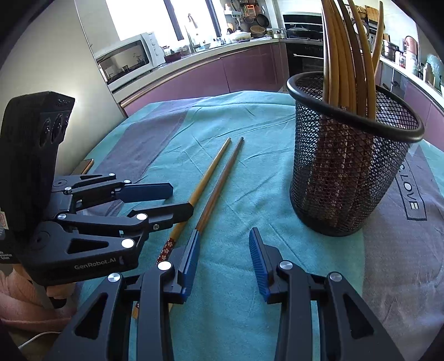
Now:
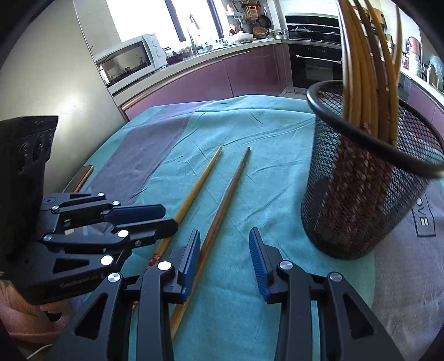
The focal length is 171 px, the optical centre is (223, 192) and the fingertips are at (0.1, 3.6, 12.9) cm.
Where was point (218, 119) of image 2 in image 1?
[214, 113]
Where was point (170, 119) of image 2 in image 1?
[168, 114]
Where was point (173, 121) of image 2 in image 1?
[171, 115]
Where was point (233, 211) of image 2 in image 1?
[227, 193]
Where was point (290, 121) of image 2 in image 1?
[281, 114]
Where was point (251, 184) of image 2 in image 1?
[244, 169]
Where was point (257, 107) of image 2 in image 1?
[251, 101]
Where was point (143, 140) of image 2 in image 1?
[142, 134]
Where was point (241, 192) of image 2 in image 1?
[234, 176]
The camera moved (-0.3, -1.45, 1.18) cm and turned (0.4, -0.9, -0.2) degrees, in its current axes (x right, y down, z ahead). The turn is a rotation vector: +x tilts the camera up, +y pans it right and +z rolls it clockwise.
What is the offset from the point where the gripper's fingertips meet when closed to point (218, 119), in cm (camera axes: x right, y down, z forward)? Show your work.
Same point in image 1: (214, 113)
Lens distortion: small
Corrected for the turn = (214, 113) rotated by (-0.4, 0.9, 0.2) degrees = (217, 114)
Disparity in y = 114 - 119 = -5 px, too small to triangulate
Depth by eye ≈ 25.0 cm
Right of the camera ≈ -0.8 cm
Down from the camera ≈ -11.3 cm
From the fingertips = (right, down, depth) - fingertips = (-0.8, -11.3, 25.0) - (0.1, 3.6, 12.9) = (-0.9, -14.9, 12.1) cm
Would closing now pinch that exact spot? no
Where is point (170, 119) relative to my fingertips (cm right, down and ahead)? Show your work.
Same point in image 1: (168, 114)
Lens distortion: too large to triangulate
Depth by eye ≈ 29.3 cm
Right of the camera ≈ -10.0 cm
Down from the camera ≈ -13.8 cm
From the fingertips = (right, down, depth) - fingertips = (-10.0, -13.8, 29.3) - (0.1, 3.6, 12.9) = (-10.1, -17.4, 16.4) cm
Would closing now pinch that exact spot? no
